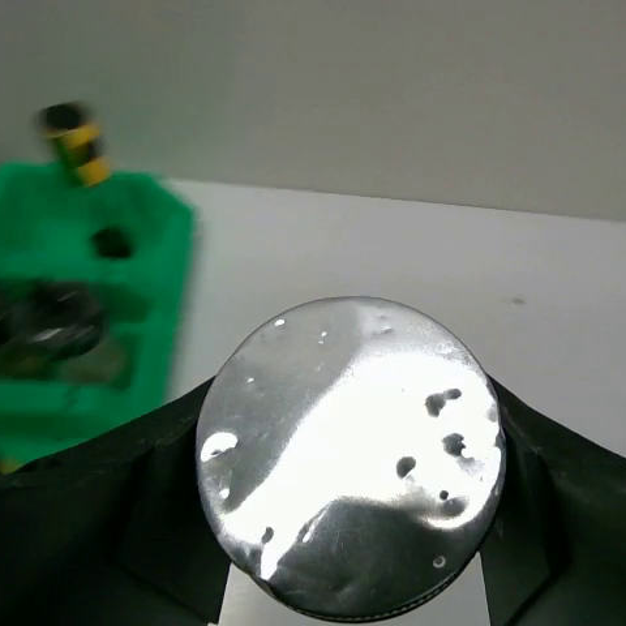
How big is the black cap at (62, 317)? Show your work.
Real size ≈ 6.0 cm
Opposite edges: (62, 283), (62, 359)
Apparent size = 359 - 283 = 76 px
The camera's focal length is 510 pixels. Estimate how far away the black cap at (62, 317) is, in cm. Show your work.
Depth = focal length * real size / apparent size = 510 * 6.0 / 76 = 40.3 cm
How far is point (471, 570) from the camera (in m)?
0.46
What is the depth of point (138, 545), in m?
0.08
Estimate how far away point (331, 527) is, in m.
0.09
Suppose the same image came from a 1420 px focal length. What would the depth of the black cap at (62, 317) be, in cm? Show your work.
Depth = focal length * real size / apparent size = 1420 * 6.0 / 76 = 112.1 cm
